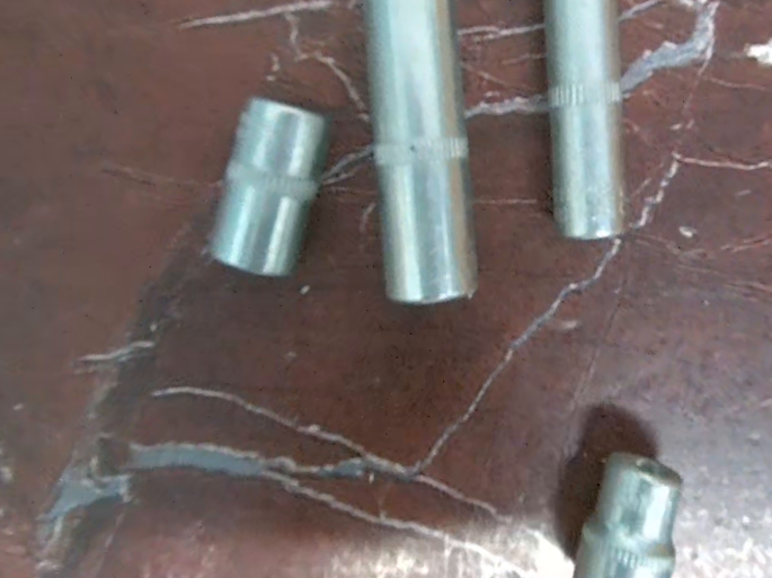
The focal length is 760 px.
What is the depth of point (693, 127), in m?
0.131
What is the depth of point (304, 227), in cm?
11.9
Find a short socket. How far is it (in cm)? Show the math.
Pixel: (628, 532)
Edges: (583, 529), (674, 549)
Size in pixels = √((674 − 583)² + (549 − 529)²) = 93 px
Physical size ≈ 1.6 cm
Distance = focal length × physical size / size in pixels = 760 × 1.6 / 93 = 13.1 cm
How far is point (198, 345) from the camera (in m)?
0.128
